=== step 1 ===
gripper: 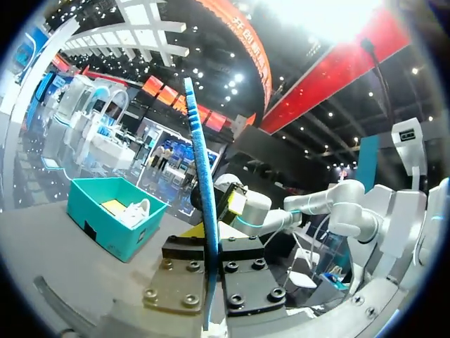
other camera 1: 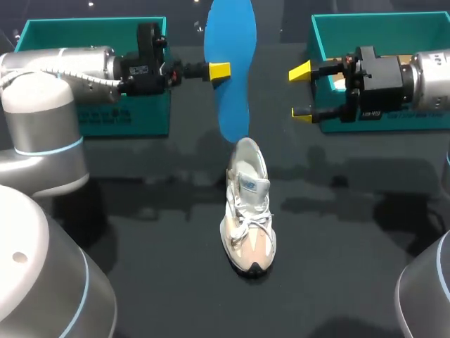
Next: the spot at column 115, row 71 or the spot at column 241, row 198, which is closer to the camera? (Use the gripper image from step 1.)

spot at column 241, row 198

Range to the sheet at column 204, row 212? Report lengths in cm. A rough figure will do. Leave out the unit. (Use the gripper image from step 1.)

8

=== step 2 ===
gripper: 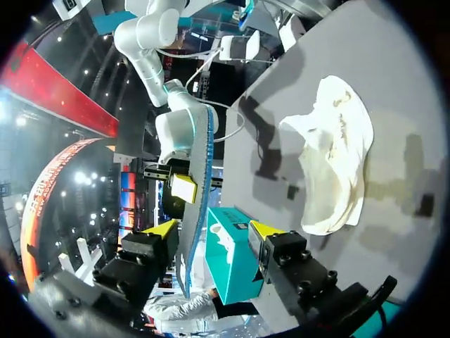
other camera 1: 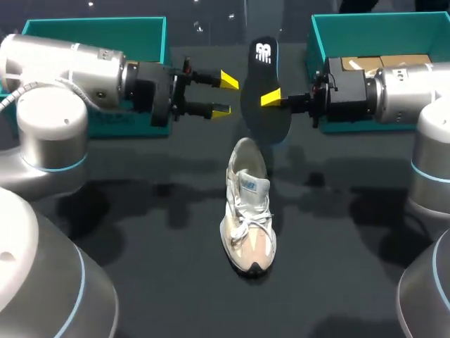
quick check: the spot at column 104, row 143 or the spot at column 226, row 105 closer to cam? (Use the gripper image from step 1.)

spot at column 104, row 143

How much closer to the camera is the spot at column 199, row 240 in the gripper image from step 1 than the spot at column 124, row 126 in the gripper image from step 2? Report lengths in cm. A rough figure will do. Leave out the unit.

196

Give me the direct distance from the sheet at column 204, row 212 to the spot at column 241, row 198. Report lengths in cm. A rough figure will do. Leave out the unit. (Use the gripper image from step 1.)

15

